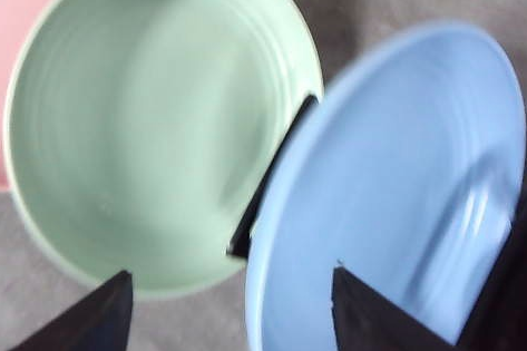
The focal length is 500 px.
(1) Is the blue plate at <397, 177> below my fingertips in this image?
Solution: no
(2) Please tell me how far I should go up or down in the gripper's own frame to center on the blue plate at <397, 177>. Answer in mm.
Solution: down 26 mm
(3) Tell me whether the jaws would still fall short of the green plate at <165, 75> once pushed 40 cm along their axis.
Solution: no
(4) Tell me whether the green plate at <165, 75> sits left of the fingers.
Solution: yes
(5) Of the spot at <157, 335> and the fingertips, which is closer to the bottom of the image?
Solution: the spot at <157, 335>
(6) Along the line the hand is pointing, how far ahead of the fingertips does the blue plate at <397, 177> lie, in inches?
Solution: ~5.2 in
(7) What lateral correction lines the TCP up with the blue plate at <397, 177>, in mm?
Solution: right 84 mm
